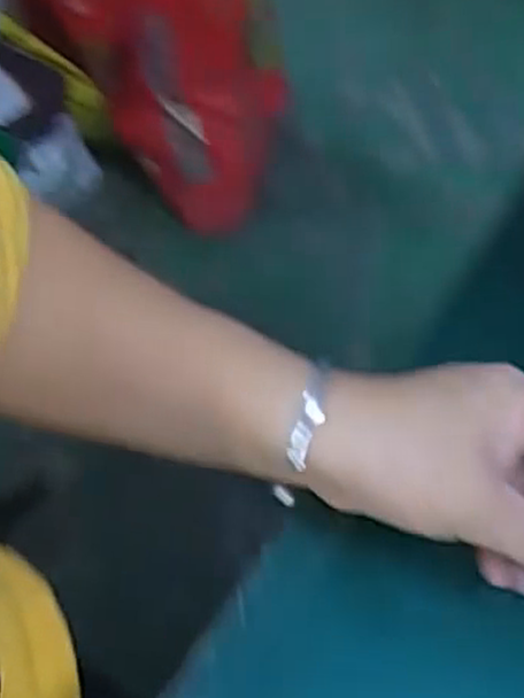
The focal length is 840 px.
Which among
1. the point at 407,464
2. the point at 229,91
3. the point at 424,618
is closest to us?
the point at 407,464

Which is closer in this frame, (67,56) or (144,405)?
(144,405)

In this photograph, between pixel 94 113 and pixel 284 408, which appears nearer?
pixel 284 408

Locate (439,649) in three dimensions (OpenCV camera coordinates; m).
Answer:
(0.069, 0.118, 0.356)

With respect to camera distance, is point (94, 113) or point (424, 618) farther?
point (94, 113)

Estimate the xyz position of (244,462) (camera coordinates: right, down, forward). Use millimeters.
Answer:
(-8, 44, 338)

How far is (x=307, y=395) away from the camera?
320 mm

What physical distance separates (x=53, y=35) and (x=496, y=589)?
4.092ft

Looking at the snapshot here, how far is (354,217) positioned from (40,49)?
609 millimetres

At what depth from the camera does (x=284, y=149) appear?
4.631 feet

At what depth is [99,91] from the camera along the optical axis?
1.419 metres

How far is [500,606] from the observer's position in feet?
1.165

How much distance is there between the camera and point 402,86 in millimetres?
1911

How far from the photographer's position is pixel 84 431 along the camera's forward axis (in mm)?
348

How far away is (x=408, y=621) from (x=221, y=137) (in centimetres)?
116.5

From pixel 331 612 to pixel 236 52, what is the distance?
1125 mm

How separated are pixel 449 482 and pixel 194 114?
1.182 metres

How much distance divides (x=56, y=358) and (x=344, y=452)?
0.118m

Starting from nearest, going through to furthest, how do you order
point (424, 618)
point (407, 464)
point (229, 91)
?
point (407, 464), point (424, 618), point (229, 91)

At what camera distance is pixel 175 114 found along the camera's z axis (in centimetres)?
140.2

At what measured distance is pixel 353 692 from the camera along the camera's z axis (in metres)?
0.358

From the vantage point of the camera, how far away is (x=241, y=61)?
1.329m

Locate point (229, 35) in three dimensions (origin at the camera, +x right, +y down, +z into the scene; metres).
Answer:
(-0.052, -0.498, 1.289)
